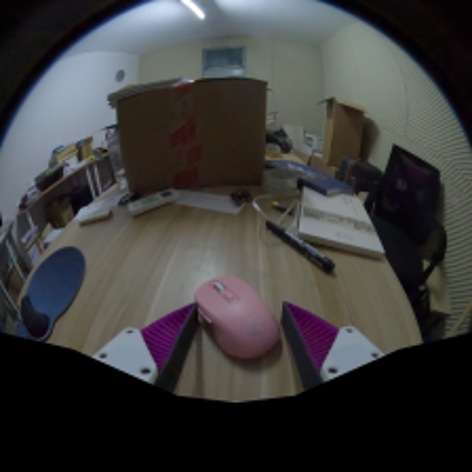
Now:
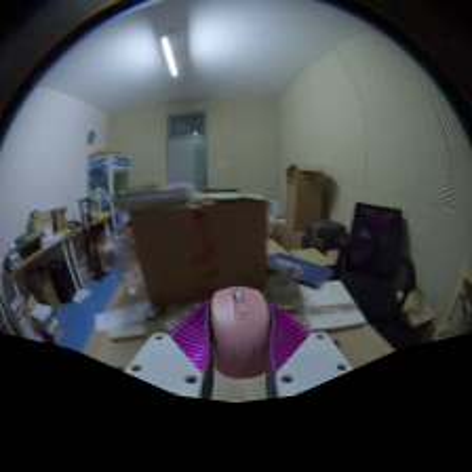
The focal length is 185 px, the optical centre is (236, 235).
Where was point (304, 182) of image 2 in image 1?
[343, 116]
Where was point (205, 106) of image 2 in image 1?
[243, 42]
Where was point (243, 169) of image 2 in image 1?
[283, 101]
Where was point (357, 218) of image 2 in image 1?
[392, 160]
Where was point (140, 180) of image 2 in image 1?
hidden
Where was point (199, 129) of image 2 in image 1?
[237, 62]
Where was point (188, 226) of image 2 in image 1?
[169, 103]
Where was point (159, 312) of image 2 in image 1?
[132, 197]
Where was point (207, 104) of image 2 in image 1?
[245, 41]
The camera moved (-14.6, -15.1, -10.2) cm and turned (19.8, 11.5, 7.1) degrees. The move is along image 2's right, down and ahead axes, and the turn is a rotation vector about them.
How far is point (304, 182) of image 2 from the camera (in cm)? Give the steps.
Same point in image 1: (343, 116)
Lens distortion: too large to triangulate
Estimated depth ≈ 203.5 cm
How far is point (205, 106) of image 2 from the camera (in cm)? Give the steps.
Same point in image 1: (243, 42)
Lens distortion: too large to triangulate
Estimated depth ≈ 319.8 cm
